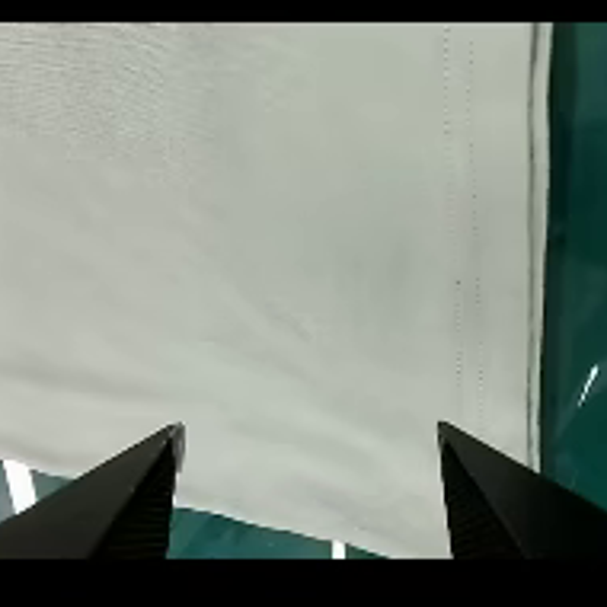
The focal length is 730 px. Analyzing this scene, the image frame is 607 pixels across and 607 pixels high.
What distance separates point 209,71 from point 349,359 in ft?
0.332

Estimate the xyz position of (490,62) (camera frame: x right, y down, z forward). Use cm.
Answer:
(4.7, -6.1, 19.0)

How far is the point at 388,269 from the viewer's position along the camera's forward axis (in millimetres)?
226

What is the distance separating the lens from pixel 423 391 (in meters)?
0.239

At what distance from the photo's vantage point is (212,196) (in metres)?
0.240

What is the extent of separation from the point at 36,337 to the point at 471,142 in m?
0.195

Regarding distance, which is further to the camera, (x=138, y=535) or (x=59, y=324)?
(x=59, y=324)

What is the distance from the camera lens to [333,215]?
0.739ft

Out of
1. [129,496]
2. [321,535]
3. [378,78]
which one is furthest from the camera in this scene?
[321,535]

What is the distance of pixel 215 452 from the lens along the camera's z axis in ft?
0.948

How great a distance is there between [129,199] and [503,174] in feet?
0.413

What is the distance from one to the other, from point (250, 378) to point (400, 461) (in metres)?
0.061

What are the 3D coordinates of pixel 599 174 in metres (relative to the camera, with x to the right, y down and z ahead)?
(0.075, -0.033, 0.192)

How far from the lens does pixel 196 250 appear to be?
252mm

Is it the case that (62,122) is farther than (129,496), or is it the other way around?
(62,122)

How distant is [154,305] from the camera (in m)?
0.270

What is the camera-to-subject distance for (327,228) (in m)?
0.228

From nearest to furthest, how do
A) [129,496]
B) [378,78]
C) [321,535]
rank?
[129,496] → [378,78] → [321,535]

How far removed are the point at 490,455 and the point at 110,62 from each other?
0.169 meters

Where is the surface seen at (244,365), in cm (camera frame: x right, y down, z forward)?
(-2.1, 2.3, 26.4)

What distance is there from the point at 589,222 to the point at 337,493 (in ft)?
0.442

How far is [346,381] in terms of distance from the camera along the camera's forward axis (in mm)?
249

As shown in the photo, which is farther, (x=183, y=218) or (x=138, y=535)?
(x=183, y=218)
